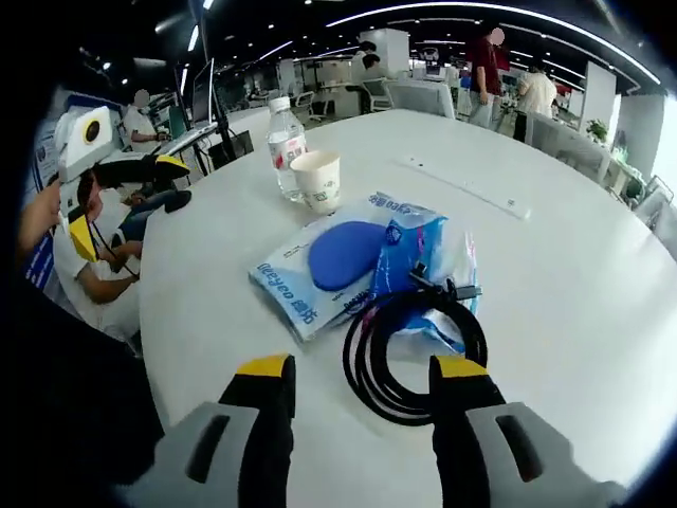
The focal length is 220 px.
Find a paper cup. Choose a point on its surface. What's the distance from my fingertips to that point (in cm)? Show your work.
Where the fingertips would meet: at (376, 350), depth ≈ 12.8 cm
Paper cup: at (319, 178), depth ≈ 28.1 cm
Ahead = object depth − fingertip depth = 28.1 − 12.8 = 15.3 cm
Right of the fingertips ≈ -6.1 cm
Down from the fingertips ≈ -16.2 cm
Total distance = √(ahead² + right² + down²) = √(15.3² + (-6.1)² + (-16.2)²) = 23.1 cm
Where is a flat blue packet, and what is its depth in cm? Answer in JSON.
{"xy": [323, 262], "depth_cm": 24.9}
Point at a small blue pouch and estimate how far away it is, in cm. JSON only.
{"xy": [415, 254], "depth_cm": 21.1}
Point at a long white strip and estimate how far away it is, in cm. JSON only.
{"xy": [465, 185], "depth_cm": 37.5}
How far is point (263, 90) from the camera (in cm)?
397.5
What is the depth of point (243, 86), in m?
3.683
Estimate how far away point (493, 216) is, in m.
0.310
